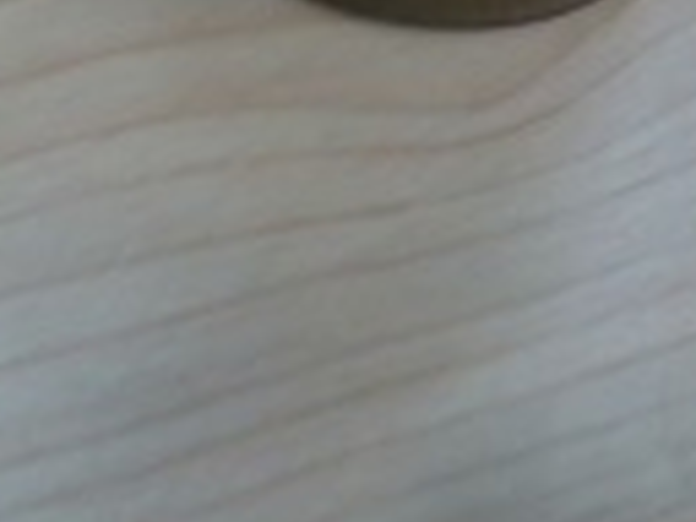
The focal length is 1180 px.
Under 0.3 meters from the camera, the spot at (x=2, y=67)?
yes

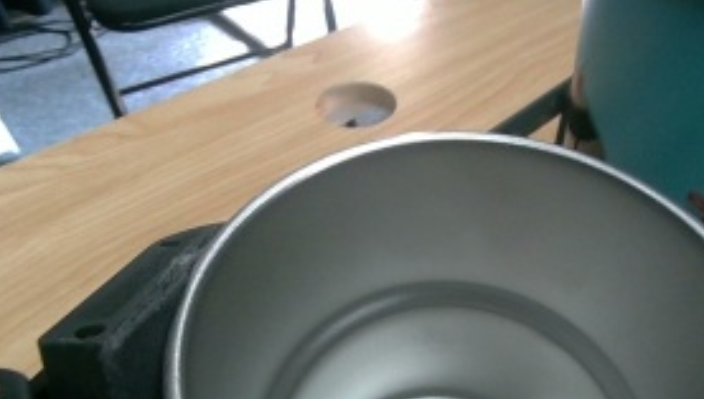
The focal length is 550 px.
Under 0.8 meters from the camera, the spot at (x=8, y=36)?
no

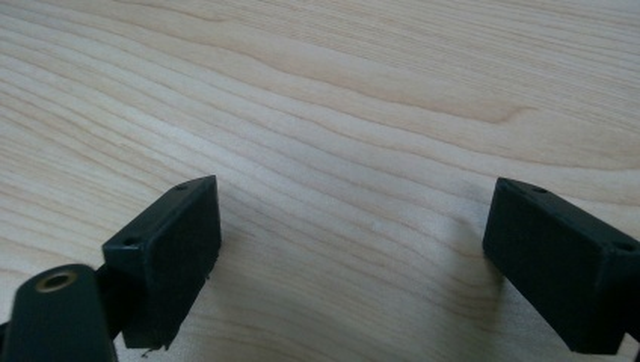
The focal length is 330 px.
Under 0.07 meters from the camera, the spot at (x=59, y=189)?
no

